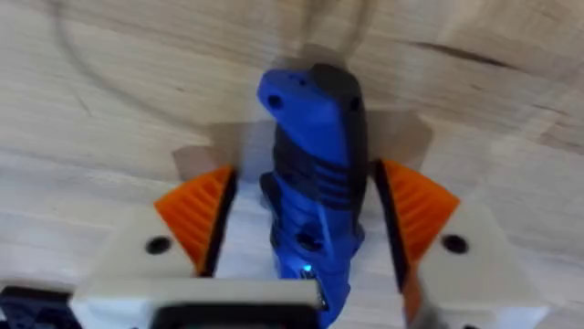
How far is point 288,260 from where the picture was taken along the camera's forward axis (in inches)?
7.80

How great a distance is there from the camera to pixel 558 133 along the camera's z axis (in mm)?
189

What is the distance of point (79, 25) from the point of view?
0.150 meters

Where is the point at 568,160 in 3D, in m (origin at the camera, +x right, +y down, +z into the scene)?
(0.164, 0.000, 0.201)

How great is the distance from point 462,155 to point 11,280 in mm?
352

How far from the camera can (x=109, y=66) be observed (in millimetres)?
162

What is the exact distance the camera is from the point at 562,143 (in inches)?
7.59

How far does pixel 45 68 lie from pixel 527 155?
10.46 inches

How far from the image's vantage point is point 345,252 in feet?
0.650

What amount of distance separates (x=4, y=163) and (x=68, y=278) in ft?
0.393

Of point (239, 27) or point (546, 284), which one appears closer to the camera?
point (239, 27)

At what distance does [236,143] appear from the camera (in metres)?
0.190

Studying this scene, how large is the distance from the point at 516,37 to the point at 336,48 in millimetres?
84

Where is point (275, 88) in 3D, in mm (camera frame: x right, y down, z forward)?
(-10, -35, 162)

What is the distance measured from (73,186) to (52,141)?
3.5cm

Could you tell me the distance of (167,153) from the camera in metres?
0.194

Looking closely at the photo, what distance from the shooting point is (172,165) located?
0.200 meters

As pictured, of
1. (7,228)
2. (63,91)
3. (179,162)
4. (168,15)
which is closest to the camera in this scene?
(168,15)

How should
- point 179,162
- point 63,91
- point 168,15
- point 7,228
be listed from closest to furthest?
point 168,15
point 63,91
point 179,162
point 7,228

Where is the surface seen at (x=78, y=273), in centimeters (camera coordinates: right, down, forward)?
(-17.3, 9.1, 26.6)

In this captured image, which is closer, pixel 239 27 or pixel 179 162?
pixel 239 27

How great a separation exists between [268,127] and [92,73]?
9.1cm

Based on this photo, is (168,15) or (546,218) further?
(546,218)
